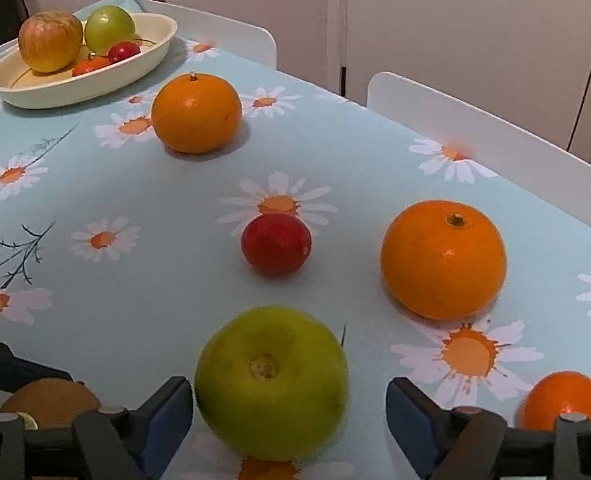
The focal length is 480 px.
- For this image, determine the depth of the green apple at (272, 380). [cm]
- 14.3 cm
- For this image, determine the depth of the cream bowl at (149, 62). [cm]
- 39.7 cm
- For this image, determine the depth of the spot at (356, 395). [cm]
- 18.7 cm
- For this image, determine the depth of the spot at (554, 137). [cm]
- 107.5 cm
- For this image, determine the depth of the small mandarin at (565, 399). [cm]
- 15.1 cm
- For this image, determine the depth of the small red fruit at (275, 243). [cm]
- 22.2 cm
